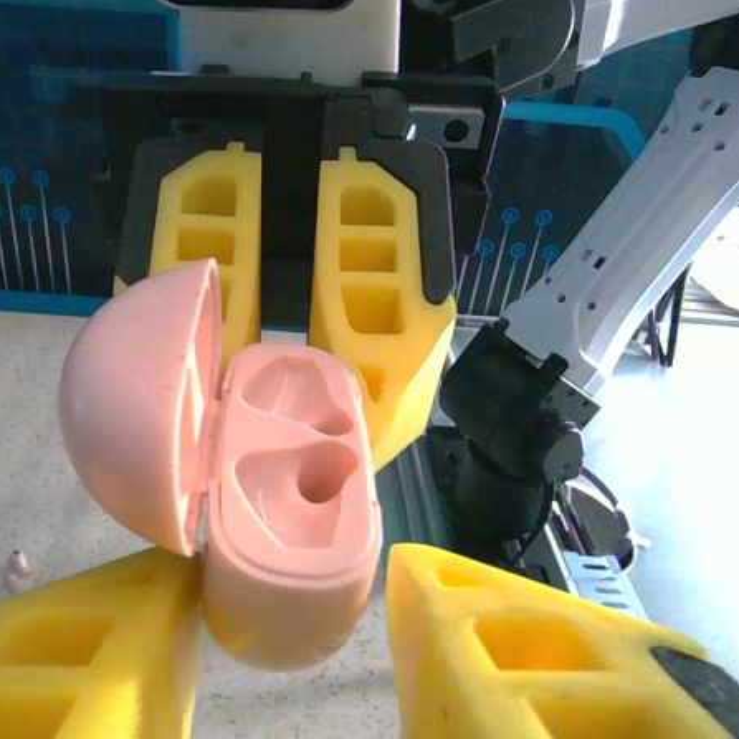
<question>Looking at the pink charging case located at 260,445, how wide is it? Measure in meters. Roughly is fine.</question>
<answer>About 0.05 meters, judging by the image.</answer>
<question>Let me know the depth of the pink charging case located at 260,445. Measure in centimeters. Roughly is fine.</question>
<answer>I'd say 8 centimeters.</answer>
